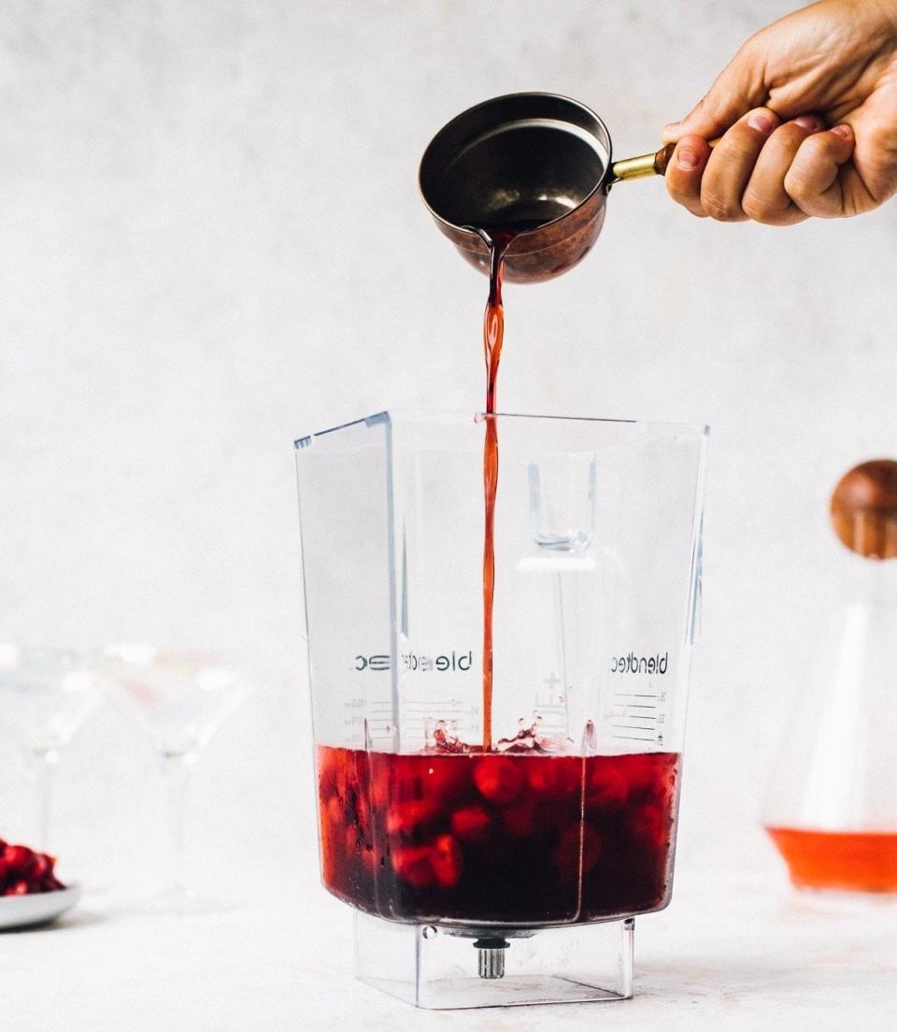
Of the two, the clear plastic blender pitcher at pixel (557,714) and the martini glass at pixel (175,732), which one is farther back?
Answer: the martini glass
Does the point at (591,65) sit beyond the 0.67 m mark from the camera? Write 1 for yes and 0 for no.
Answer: 1
